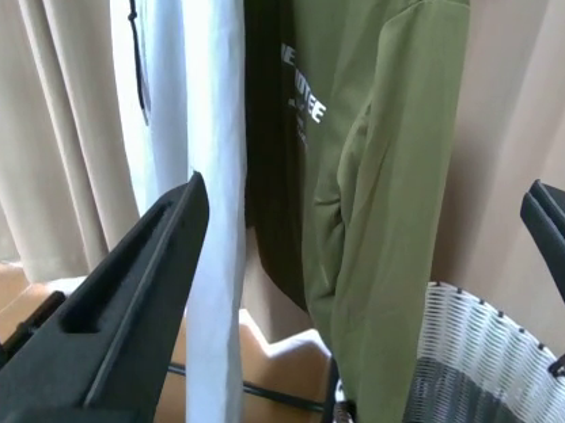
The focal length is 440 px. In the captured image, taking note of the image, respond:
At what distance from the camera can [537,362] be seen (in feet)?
1.840

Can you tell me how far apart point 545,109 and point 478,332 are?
0.375 meters

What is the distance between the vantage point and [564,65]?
2.020 ft

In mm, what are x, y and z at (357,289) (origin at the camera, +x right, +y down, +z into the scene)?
(64, 66, 365)

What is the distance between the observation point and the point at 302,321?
1090 millimetres

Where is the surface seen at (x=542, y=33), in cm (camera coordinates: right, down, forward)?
(37.5, -25.9, 59.3)

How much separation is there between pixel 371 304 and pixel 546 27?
1.694ft

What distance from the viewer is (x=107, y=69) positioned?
0.811 metres

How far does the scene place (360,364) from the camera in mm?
390

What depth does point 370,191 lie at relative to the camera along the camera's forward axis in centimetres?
31.2

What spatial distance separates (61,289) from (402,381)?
3.540 feet

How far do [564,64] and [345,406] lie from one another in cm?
57.9

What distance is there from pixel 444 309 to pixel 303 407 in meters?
0.441

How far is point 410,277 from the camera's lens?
30.8 centimetres

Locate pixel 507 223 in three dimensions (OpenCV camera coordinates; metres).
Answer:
(0.430, 0.022, 0.795)

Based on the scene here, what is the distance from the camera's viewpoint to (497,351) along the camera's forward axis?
0.622 m

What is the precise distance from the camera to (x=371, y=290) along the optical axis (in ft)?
1.131

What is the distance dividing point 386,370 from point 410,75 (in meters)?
0.240
